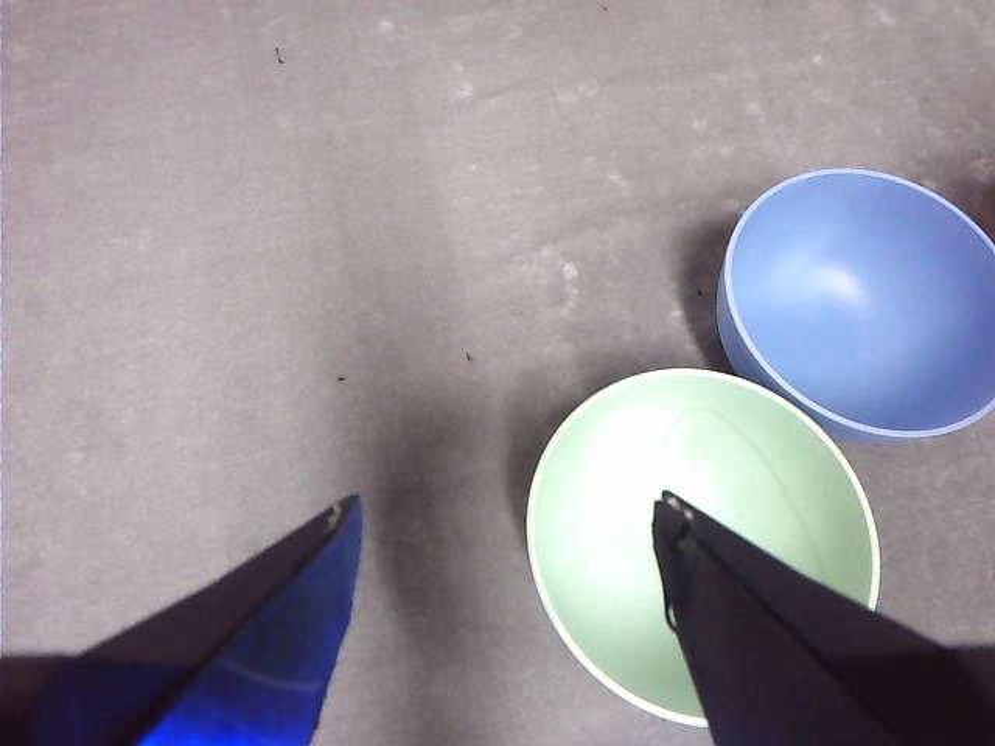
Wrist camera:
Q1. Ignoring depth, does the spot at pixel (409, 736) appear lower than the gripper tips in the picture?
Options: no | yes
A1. yes

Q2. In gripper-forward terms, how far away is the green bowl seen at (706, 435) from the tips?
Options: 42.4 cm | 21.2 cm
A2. 21.2 cm

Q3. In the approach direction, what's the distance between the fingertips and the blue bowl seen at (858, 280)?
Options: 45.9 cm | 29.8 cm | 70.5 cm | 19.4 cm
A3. 29.8 cm

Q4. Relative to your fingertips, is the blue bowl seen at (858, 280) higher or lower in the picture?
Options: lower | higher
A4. higher

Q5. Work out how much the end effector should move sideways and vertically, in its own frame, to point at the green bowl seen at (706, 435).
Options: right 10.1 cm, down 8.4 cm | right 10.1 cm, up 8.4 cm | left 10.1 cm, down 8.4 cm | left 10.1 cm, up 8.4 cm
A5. right 10.1 cm, down 8.4 cm

